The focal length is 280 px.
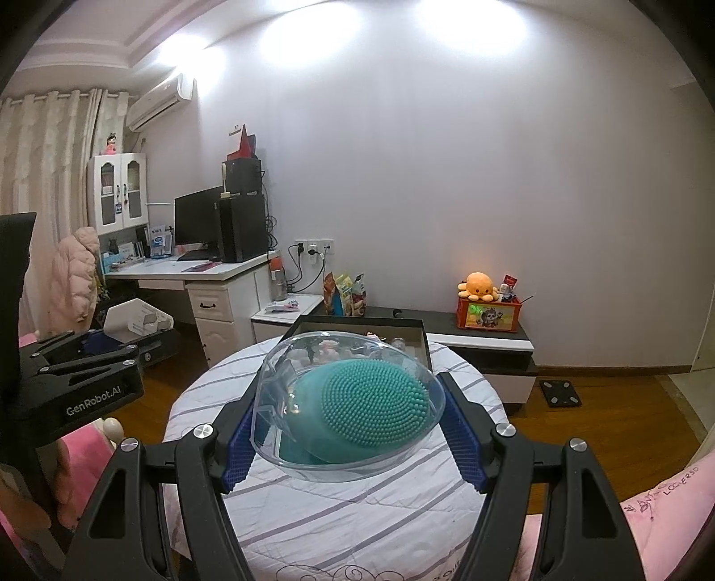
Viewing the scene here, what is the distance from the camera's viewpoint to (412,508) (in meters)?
0.240

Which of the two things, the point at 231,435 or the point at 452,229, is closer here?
the point at 231,435

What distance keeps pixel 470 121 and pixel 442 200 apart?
0.487m

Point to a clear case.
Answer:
(349, 402)

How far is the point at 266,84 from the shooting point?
4.210 feet

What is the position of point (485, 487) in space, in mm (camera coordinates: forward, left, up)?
(59, -38, -51)

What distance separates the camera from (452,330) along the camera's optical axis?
1.300 metres

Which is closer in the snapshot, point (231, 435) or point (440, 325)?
point (231, 435)

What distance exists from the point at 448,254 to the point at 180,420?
1.403 m

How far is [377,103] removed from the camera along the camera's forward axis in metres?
1.199

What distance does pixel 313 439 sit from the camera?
0.085 meters

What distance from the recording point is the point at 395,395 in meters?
0.092

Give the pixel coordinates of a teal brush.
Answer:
[371,409]

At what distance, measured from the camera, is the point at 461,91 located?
41.45 inches

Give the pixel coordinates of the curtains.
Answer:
(39, 156)

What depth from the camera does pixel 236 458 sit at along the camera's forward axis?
2.75 inches

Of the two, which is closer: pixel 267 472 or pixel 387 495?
pixel 387 495

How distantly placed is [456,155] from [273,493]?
4.981 ft

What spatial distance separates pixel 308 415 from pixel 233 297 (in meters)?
1.325

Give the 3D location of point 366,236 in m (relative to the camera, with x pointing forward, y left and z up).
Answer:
(1.496, -0.078, 0.390)
